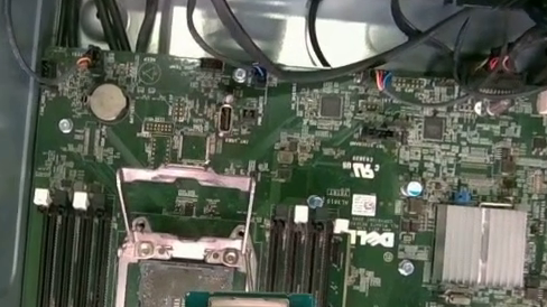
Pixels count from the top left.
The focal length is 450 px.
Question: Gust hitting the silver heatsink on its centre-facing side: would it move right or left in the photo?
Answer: Right

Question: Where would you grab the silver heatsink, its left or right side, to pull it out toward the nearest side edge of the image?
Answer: Right

